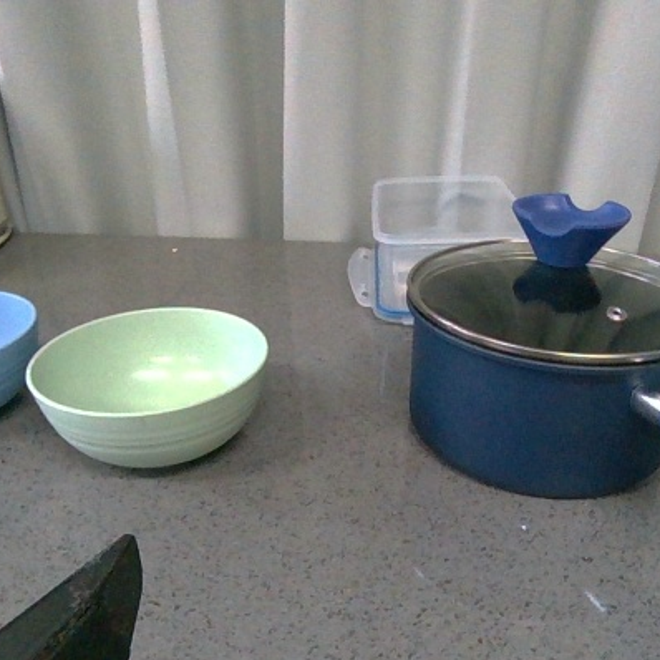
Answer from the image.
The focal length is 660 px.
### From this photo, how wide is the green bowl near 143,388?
about 4.9 in

